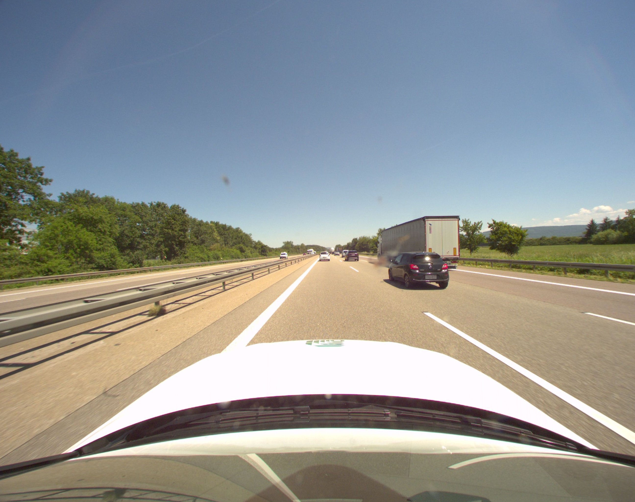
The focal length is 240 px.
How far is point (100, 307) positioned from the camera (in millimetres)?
4134

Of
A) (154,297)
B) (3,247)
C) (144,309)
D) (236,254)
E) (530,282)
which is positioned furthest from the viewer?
(236,254)

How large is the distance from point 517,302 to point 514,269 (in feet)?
40.8

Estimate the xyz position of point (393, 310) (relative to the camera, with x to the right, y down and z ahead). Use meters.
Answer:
(1.79, 1.51, 5.95)

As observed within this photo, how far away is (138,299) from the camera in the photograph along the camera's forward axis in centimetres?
507

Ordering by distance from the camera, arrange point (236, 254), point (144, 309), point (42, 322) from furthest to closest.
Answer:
point (236, 254) > point (144, 309) > point (42, 322)

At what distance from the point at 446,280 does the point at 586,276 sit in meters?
9.95

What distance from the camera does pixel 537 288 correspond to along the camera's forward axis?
908cm

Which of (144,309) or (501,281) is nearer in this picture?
(144,309)

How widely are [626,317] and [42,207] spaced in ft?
165

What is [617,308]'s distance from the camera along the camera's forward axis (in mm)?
5897

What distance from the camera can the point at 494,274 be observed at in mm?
14523

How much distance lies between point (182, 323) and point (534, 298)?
9.75m

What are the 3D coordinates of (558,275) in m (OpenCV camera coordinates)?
(13.15, 1.42, 13.20)

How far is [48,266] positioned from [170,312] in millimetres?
25981

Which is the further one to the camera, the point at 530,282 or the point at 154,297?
the point at 530,282

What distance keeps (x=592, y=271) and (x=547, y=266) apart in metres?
2.91

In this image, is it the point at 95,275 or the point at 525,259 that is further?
the point at 95,275

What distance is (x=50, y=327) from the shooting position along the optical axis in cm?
332

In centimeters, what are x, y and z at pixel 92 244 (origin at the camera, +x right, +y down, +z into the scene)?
(-2431, -51, 2518)

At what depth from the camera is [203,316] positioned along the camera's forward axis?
5823 millimetres

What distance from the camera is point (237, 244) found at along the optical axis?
3148 inches

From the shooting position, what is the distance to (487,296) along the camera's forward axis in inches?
300
